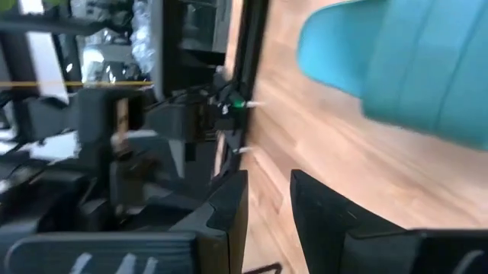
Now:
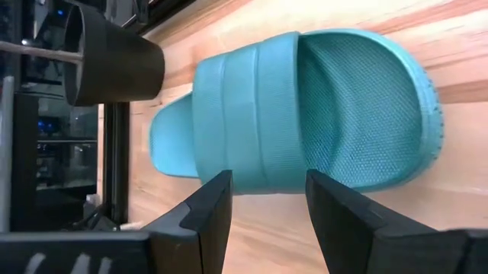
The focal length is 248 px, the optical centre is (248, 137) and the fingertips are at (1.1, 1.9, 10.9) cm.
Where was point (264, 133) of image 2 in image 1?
[458, 85]
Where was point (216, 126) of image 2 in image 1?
[399, 58]
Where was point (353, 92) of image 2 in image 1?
out of view
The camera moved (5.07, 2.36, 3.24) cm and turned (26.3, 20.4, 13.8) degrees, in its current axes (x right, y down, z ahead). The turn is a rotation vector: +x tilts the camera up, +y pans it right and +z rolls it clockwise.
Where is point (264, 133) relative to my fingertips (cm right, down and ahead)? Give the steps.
Match in image 1: (458, 85)
Lens distortion: small
Without the rotation = (458, 85) rotated by (-26.3, -20.4, -13.8) degrees = (333, 170)
Parallax in x = 333 - 264 = 69 px
Pixels from centre = 333 - 248 = 85 px
Depth = (focal length * move right - pixels from centre * move ahead) / parallax = (248 * 5.07 - 85 * 3.24) / 69 = (1257.36 - 275.4) / 69 = 981.96 / 69 = 14.2 cm
Right of the camera = (x - centre x) * depth / focal length = (264 - 248) * 14.2 / 248 = 0.9 cm
Down from the camera = (y - centre y) * depth / focal length = (133 - 137) * 14.2 / 248 = -0.2 cm
From the fingertips = (right, down, depth) - fingertips = (0.9, -0.2, 14.2) - (1.1, 1.9, 10.9) = (-0.2, -2.1, 3.3) cm
Between the fingers? no
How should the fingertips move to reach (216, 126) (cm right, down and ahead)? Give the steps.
Match in image 1: (399, 58)
Lens distortion: small
Without the rotation = (399, 58) rotated by (-26.3, -20.4, -13.8) degrees = (285, 159)
Parallax in x = 285 - 216 = 69 px
Pixels from centre = 285 - 248 = 37 px
Depth = (focal length * move right - pixels from centre * move ahead) / parallax = (248 * 5.07 - 37 * 3.24) / 69 = (1257.36 - 119.88) / 69 = 1137.48 / 69 = 16.5 cm
Right of the camera = (x - centre x) * depth / focal length = (216 - 248) * 16.5 / 248 = -2.1 cm
Down from the camera = (y - centre y) * depth / focal length = (126 - 137) * 16.5 / 248 = -0.7 cm
From the fingertips = (right, down, depth) - fingertips = (-2.1, -0.7, 16.5) - (1.1, 1.9, 10.9) = (-3.2, -2.6, 5.6) cm
Between the fingers? no
